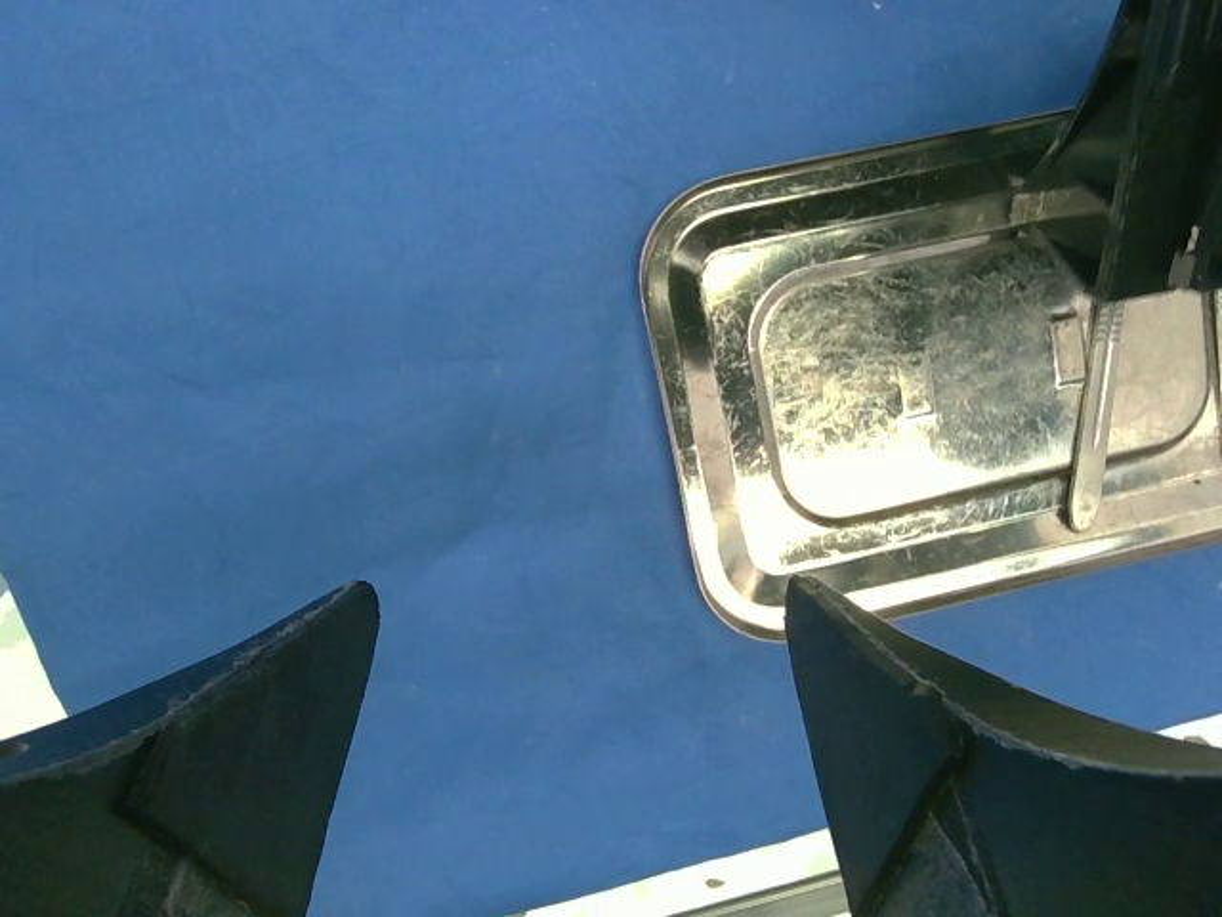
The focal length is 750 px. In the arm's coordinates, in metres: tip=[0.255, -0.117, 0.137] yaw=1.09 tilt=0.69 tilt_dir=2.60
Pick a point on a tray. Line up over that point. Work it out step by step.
Tray: pixel (669, 344)
Spot straight below the gripper: (580, 480)
Offset right in the image ~ 0.030 m
Offset up in the image ~ 0.047 m
Image right, in the arm's axes = (cos(yaw), sin(yaw)) = (cos(1.09), sin(1.09)) = (0.462, 0.887)
Image up, in the arm's axes = (-sin(yaw), cos(yaw)) = (-0.887, 0.462)
Move = offset right * image right + offset up * image up = 0.030 * (0.462, 0.887) + 0.047 * (-0.887, 0.462) = (-0.028, 0.048) m
Target = tip + move = (0.255, -0.117) + (-0.028, 0.048) = (0.227, -0.069) m
Length of the move = sqrt((-0.028)**2 + 0.048**2) = 0.056 m
Lined up to begin with (within 0.02 m)? 0.056 >= 0.02, so no
